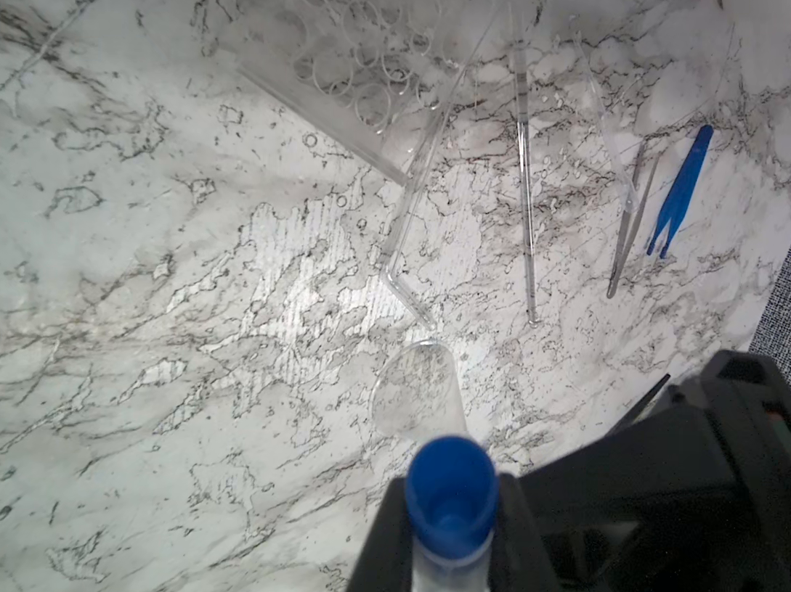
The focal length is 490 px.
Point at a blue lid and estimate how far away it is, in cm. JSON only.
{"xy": [449, 483], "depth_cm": 8.3}
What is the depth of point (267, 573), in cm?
27.3
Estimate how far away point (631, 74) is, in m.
0.318
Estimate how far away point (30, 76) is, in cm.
14.7
